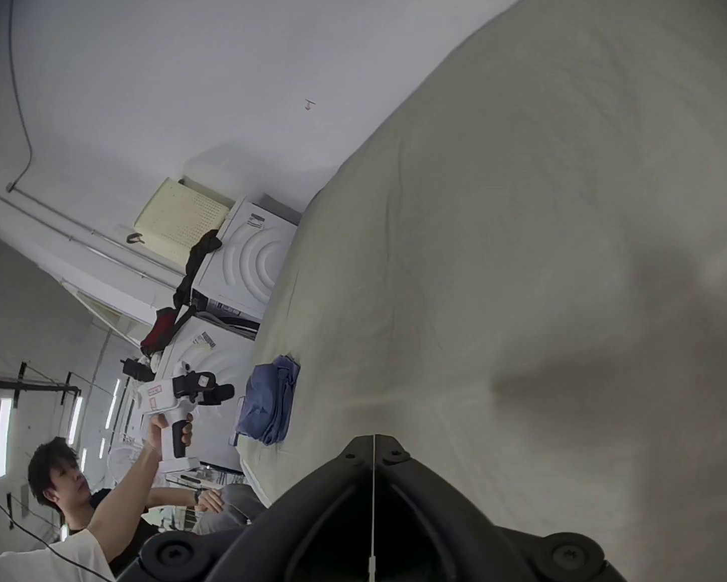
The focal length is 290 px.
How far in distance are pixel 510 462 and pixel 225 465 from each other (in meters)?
1.189

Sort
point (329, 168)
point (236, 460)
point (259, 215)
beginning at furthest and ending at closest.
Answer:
point (259, 215) → point (329, 168) → point (236, 460)

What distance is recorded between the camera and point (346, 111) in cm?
99.4

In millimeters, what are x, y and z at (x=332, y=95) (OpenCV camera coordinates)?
(-123, -753, 938)

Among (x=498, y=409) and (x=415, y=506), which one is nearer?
(x=415, y=506)

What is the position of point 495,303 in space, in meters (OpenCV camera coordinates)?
(0.097, 0.008, 0.194)

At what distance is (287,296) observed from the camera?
0.829m

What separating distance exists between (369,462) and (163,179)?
81.89 inches

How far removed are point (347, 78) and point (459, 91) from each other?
0.641 m

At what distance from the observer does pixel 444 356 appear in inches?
8.52

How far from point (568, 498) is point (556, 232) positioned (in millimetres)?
168

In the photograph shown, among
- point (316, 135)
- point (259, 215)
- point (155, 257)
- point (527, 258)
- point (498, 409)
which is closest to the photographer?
point (498, 409)

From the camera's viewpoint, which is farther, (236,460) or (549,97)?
(236,460)

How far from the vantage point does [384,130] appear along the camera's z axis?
0.789 metres

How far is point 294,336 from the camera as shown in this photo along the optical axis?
608mm

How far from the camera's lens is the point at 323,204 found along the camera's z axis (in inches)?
39.90

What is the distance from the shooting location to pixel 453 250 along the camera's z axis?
0.861ft

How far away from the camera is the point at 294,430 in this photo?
40.4 cm

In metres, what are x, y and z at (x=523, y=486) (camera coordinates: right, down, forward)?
(0.088, 0.105, 0.115)

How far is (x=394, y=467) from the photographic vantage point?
77mm

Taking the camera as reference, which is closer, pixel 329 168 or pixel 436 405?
pixel 436 405

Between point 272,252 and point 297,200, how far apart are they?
1.140ft

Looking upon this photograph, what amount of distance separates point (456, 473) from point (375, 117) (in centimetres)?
115.6
